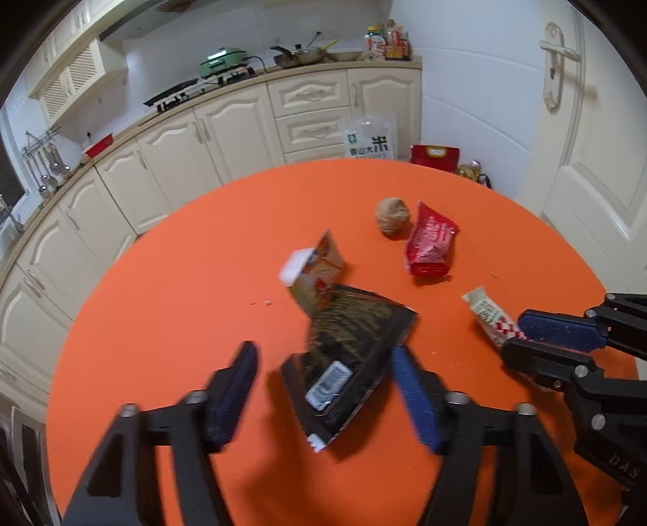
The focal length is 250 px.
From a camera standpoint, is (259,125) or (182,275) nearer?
(182,275)

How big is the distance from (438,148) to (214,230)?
1.143 metres

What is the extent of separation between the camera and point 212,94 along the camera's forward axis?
1011 mm

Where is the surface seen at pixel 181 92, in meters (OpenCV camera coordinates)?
(-0.841, -1.127, 1.056)

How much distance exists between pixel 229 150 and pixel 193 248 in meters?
1.326

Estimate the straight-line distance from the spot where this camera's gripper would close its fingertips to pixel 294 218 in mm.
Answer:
164

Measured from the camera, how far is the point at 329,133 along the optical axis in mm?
1297

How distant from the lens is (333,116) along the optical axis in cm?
121.6

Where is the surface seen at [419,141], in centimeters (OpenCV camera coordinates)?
(59.3, -86.6, 135.1)

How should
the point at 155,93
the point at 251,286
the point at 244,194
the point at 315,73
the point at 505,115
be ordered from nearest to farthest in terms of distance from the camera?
1. the point at 251,286
2. the point at 244,194
3. the point at 505,115
4. the point at 315,73
5. the point at 155,93

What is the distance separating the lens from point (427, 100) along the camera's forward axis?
3.551ft

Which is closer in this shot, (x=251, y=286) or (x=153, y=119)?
(x=251, y=286)

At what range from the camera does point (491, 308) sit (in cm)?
12.0

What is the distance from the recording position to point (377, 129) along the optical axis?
121.0 cm

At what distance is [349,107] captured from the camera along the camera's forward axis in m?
1.176

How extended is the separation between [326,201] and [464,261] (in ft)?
0.513

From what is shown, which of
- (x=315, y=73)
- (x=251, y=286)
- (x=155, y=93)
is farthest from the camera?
(x=155, y=93)

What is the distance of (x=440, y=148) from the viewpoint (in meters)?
1.008

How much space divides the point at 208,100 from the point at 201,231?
128.0 cm

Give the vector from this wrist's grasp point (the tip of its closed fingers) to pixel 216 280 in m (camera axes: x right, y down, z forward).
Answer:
(-0.096, -0.037, 0.090)

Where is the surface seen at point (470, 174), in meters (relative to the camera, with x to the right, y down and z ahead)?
(0.607, -0.444, 0.880)

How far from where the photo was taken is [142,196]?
1351 mm

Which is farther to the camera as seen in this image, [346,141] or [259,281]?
[346,141]

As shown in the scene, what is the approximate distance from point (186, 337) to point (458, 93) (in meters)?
1.300

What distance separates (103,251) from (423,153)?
6.158 ft

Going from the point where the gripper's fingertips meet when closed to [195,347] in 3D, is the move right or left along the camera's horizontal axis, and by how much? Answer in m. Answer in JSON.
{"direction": "left", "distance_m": 0.096}
